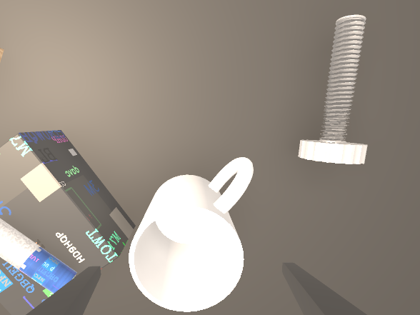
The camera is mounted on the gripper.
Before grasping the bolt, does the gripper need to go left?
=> no
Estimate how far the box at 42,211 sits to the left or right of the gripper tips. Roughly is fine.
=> 10 centimeters left
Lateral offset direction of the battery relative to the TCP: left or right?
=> left
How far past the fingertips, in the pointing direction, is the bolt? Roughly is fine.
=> about 11 centimeters
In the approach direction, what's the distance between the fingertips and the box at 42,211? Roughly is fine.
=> about 8 centimeters
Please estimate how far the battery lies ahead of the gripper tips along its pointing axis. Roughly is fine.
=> about 6 centimeters
